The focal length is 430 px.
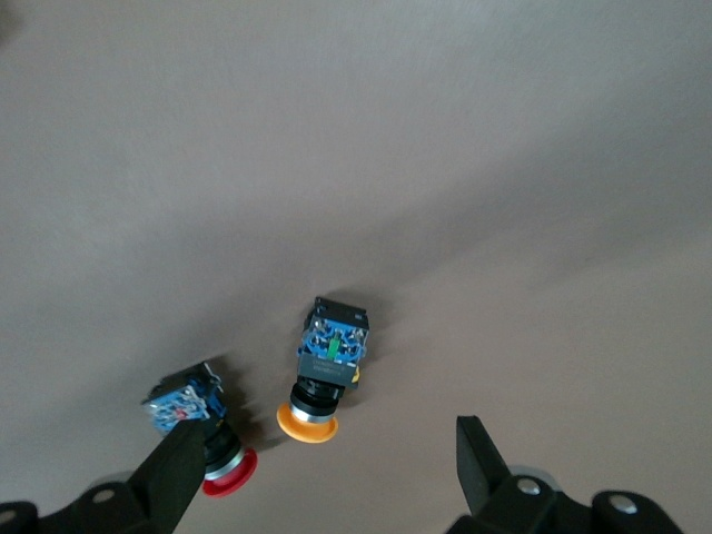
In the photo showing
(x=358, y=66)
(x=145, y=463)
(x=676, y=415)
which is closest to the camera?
(x=145, y=463)

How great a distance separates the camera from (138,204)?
0.24 meters

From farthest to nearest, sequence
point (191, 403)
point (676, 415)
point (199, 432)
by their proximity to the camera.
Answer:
point (676, 415) → point (191, 403) → point (199, 432)

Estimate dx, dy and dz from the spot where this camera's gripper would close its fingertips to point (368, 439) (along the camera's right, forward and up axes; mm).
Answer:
(18, 132, -58)

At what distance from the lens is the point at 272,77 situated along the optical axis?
220mm

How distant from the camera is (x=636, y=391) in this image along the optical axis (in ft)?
0.95

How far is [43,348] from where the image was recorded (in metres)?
0.27

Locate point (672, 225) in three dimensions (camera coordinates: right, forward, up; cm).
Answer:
(18.6, 25.2, 2.6)

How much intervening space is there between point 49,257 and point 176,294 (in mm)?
74

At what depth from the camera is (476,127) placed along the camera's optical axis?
23.1 cm

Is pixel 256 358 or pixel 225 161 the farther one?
pixel 256 358

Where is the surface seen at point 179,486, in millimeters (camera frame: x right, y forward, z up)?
(-54, 129, -66)

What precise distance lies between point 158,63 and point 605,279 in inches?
11.01

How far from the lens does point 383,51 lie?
0.22 meters

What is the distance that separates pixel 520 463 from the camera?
0.31 m

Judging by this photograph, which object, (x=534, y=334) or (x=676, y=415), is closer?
(x=534, y=334)

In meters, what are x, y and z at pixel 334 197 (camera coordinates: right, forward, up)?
(-0.014, 0.241, 0.040)

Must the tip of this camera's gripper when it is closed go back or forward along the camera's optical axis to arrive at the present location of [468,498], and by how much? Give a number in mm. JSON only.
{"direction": "back", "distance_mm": 31}

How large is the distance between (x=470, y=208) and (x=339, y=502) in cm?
23.0

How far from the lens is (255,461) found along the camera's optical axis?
0.904ft

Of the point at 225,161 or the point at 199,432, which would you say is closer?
the point at 199,432

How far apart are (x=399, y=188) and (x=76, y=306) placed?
205 mm

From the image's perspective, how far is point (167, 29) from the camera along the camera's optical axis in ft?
0.69

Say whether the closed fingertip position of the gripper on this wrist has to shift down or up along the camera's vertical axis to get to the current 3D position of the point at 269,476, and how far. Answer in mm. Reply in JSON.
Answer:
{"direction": "down", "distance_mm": 88}

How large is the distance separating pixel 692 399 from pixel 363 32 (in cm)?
31.8

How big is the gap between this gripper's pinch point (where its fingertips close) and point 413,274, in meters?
0.12

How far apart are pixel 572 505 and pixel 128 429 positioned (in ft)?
0.92
